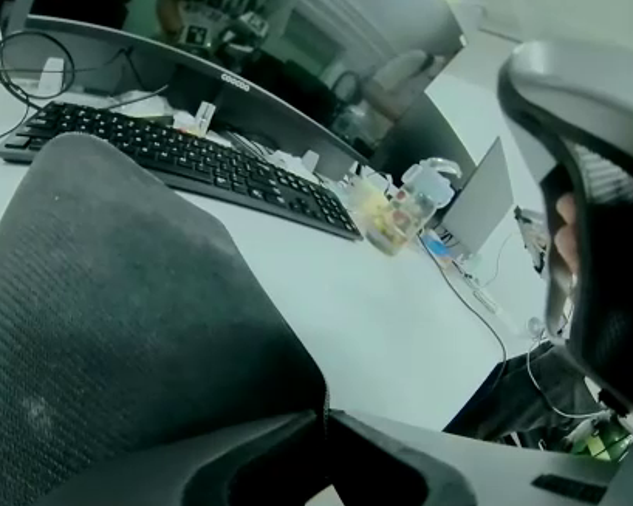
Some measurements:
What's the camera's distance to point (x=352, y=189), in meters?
0.63 m from the camera.

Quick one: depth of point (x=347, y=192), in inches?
It's roughly 25 in from the lens.

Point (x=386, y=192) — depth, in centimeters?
84 cm, roughly.

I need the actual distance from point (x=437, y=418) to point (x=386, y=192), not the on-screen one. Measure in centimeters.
approx 79 cm

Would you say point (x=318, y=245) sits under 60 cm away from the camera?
Yes.

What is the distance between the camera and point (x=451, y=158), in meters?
Approximately 1.00 m.

